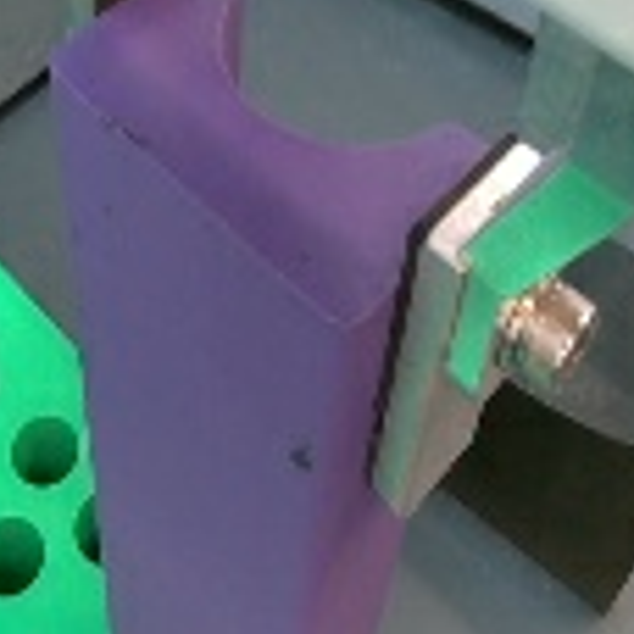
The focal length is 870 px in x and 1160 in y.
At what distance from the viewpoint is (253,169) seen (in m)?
0.12

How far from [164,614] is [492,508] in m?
0.18

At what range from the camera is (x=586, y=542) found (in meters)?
0.32

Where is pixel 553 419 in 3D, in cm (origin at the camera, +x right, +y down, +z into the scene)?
(7.9, 2.7, 30.3)

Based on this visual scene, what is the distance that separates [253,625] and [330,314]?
2.57 inches

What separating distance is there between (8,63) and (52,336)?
0.18 meters

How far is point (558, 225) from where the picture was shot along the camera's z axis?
4.03 inches

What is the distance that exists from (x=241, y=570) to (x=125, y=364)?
0.112ft

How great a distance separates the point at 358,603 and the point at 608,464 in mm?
157

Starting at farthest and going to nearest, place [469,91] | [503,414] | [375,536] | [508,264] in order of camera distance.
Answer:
[469,91] > [503,414] > [375,536] > [508,264]

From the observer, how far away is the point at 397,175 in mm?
126

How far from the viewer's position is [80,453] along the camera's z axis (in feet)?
0.90

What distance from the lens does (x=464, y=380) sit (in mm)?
115

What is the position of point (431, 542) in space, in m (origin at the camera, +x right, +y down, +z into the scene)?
(0.043, 0.065, 0.335)

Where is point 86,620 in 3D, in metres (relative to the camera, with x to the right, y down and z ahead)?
(-0.067, 0.066, 0.244)

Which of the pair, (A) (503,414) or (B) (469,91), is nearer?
(A) (503,414)

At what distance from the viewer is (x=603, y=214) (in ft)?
0.33

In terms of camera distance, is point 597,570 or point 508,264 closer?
point 508,264

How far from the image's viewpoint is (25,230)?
39.7 centimetres

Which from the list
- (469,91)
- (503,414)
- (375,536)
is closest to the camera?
(375,536)

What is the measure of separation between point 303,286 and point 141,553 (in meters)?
0.09

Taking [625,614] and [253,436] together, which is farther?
[625,614]

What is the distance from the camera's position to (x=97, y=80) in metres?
0.13
